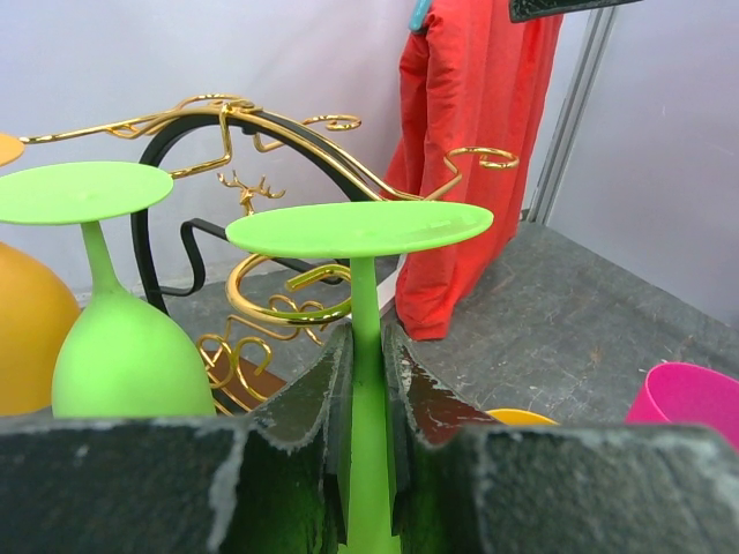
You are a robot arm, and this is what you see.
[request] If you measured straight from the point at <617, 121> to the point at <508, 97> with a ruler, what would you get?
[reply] 411 mm.
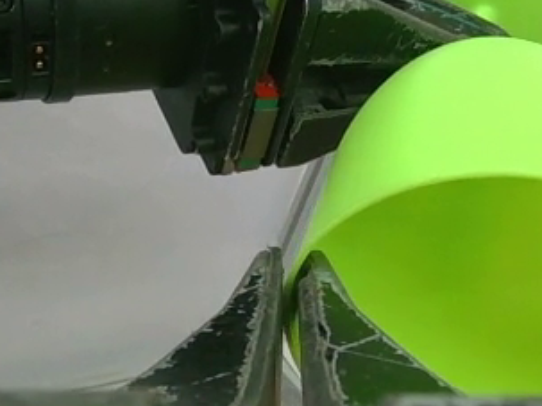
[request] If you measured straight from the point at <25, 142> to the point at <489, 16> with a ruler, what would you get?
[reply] 426 mm.
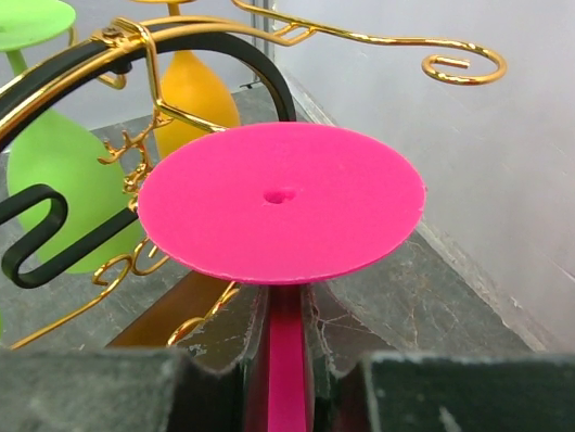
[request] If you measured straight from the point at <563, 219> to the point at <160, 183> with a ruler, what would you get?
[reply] 325 mm.
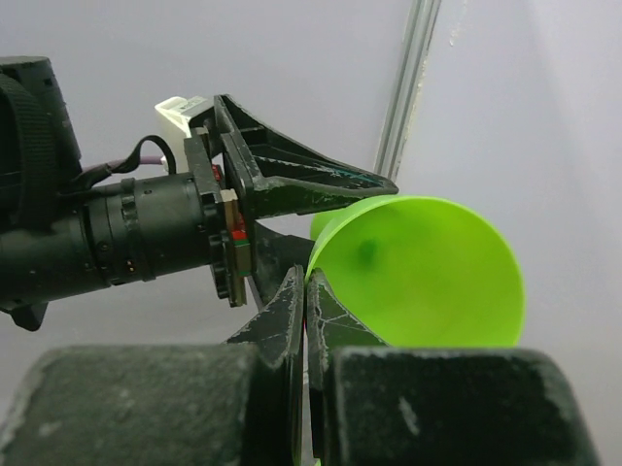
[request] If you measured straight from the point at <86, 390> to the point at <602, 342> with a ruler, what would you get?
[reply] 548 mm.
